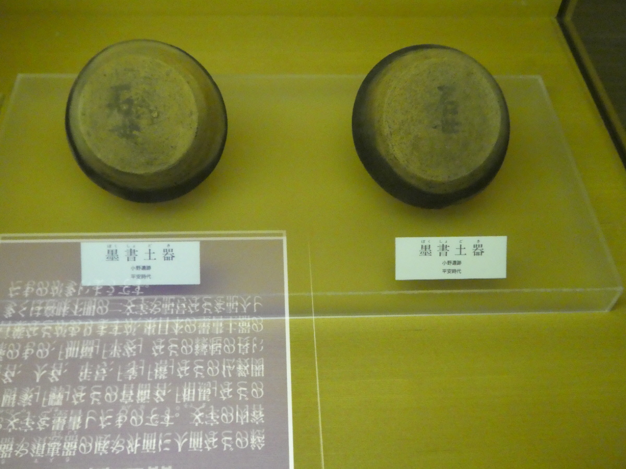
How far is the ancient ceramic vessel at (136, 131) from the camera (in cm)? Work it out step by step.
Edge pixels: (65, 121), (226, 121)
Actual size: about 13.1 cm
Size in the image = 226 - 65 = 161 px
Focal length: about 670 px
Distance = focal length * actual size / size in the image = 670 * 13.1 / 161 = 54.5 cm
